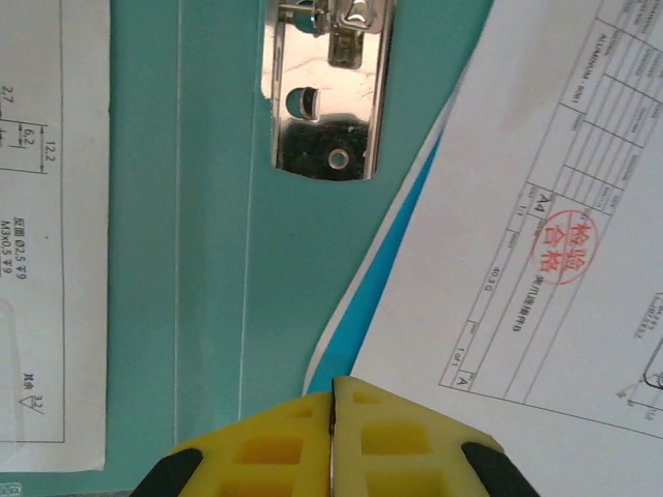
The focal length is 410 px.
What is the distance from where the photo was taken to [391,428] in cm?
6.8

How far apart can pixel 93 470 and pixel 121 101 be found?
0.12 metres

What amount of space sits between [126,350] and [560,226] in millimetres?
142

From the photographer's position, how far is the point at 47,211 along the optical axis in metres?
0.11

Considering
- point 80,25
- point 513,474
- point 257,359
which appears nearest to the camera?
point 513,474

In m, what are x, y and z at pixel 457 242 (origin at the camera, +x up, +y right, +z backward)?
(0.002, 0.041, -0.127)

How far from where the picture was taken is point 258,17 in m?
0.11

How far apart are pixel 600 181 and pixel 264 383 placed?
0.409ft

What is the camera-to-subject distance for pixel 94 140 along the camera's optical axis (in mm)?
110

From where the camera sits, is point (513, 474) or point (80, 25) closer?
point (513, 474)

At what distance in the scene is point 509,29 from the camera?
0.377ft

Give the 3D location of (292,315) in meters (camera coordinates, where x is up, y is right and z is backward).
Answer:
(-0.020, -0.011, -0.127)

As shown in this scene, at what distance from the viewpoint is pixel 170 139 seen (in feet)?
0.37

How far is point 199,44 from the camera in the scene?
10.8 cm

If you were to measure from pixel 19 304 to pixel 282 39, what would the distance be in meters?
0.11

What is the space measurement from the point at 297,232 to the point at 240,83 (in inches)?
1.74

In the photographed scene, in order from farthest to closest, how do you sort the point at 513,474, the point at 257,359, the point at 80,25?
the point at 257,359 → the point at 80,25 → the point at 513,474

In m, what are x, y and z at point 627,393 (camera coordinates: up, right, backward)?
(-0.053, 0.111, -0.148)

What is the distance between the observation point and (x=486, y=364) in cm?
13.8

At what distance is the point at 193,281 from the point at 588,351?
136mm

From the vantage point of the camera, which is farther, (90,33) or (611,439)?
(611,439)

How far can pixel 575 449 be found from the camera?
0.15 meters
